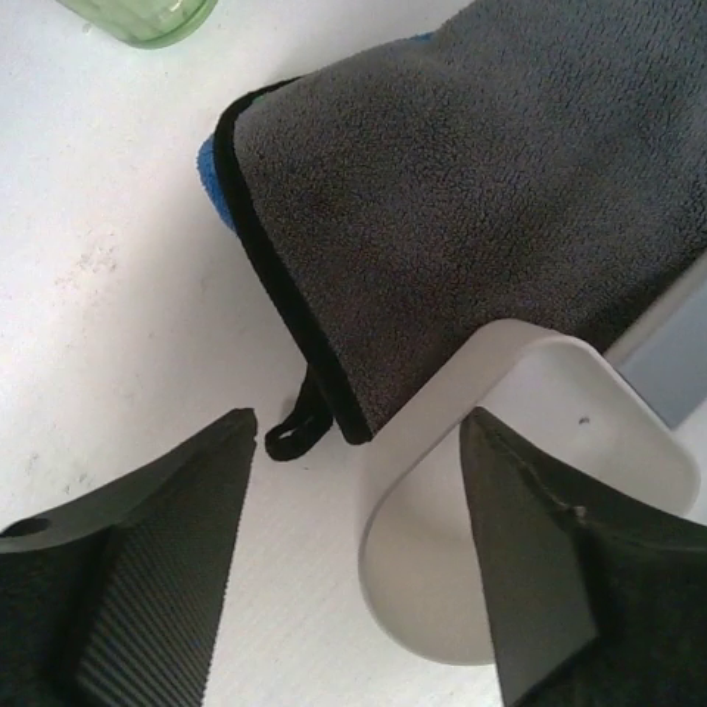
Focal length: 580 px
the grey cloth at [535, 162] along-axis offset from fingertips = 0.060m
fingertip plane to the green cup at [142, 22] = 0.160m
